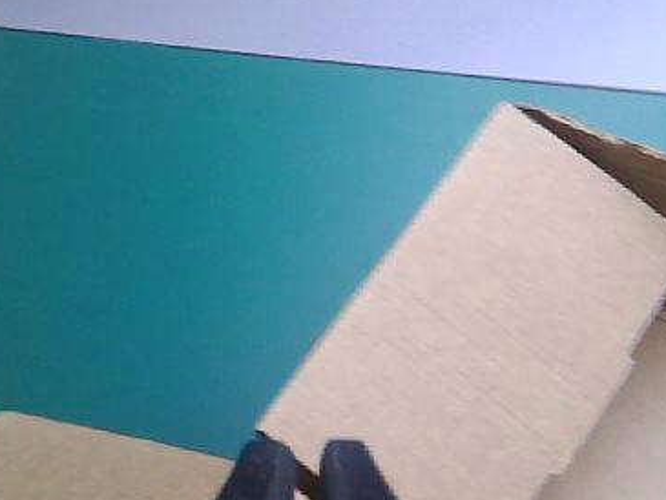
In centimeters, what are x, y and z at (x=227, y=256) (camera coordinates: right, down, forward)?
(-6.1, 0.4, 51.8)

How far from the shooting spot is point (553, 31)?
0.568 meters

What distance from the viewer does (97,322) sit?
0.510m

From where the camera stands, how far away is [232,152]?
0.555 meters

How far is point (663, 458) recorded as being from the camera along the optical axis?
1.331ft

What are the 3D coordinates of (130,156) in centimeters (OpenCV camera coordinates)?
(-12.8, -6.0, 56.7)

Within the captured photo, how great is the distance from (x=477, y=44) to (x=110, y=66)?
9.59 inches

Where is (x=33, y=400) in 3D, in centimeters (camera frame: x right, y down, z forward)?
(-16.5, 8.3, 49.1)

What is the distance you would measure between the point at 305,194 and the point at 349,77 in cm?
8.9

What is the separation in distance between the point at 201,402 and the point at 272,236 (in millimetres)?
106

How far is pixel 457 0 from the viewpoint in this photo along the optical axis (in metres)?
0.593

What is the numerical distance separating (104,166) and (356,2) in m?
0.199

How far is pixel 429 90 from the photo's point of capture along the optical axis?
1.817 ft

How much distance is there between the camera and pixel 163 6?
0.637 metres

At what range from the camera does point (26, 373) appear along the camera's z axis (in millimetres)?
501

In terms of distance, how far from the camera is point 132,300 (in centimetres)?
51.4

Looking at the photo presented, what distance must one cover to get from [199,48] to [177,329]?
21.0cm

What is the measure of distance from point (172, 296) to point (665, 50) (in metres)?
0.324
